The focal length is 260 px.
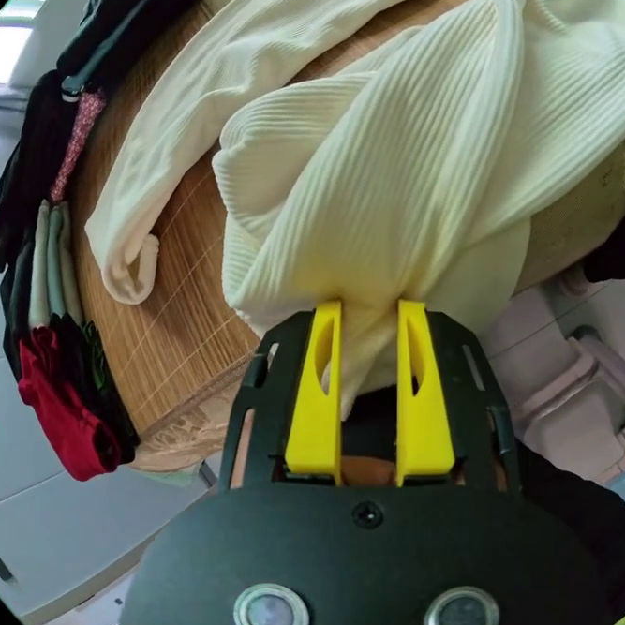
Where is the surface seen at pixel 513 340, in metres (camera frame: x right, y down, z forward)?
(0.492, 0.073, 0.523)

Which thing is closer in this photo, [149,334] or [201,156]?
[201,156]

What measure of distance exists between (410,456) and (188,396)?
0.265 m

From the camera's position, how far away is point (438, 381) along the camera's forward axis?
7.6cm

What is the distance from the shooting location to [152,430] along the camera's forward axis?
0.340 meters

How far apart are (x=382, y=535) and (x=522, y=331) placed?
26.91 inches

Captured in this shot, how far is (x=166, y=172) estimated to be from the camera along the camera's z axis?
0.193 m

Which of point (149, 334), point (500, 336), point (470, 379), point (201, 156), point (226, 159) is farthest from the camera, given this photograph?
point (500, 336)

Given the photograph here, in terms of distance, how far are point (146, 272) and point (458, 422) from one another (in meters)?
0.299

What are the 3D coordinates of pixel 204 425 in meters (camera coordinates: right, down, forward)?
(-0.137, 0.136, 0.299)

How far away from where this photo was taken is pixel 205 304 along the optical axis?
0.229 m

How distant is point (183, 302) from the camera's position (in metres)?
0.247

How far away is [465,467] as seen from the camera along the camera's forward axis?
0.054 m

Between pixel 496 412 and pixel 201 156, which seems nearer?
pixel 496 412

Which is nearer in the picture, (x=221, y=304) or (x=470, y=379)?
(x=470, y=379)

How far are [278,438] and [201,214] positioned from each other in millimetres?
214

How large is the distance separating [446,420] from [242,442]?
2.36 inches

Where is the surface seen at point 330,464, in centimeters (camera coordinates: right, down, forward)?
(0.3, 3.9, 6.2)

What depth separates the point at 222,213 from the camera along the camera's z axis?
0.685 feet

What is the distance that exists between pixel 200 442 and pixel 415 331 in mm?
379

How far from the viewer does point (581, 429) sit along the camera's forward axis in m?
0.427

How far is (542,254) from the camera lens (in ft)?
0.433

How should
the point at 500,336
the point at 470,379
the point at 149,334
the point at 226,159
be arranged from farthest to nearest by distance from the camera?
the point at 500,336 → the point at 149,334 → the point at 226,159 → the point at 470,379
